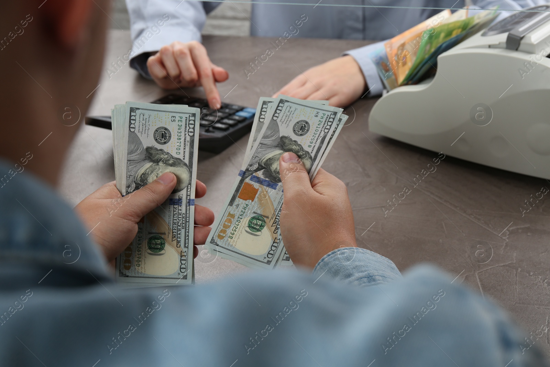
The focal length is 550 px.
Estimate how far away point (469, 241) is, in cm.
44.0
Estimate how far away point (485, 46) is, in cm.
49.5
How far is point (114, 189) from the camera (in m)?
0.471
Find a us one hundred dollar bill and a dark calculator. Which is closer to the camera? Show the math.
Us one hundred dollar bill: pixel (140, 168), depth ≈ 48.1 cm
Dark calculator: pixel (209, 122), depth ≈ 58.3 cm
Depths: 48.1 < 58.3
Closer: us one hundred dollar bill
